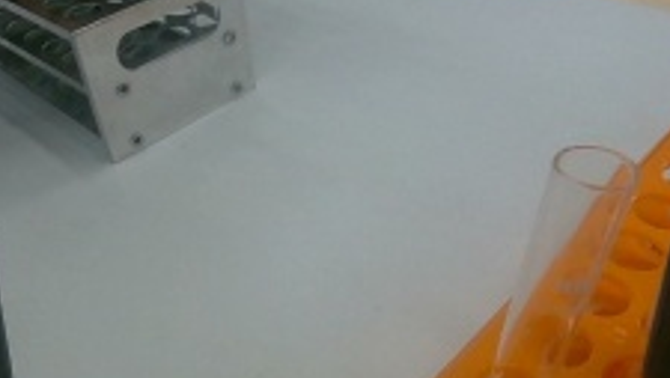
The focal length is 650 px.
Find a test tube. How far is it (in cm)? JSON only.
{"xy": [588, 191], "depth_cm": 11.6}
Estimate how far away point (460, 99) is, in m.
0.354
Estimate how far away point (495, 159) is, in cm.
31.1
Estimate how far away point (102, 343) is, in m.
0.254
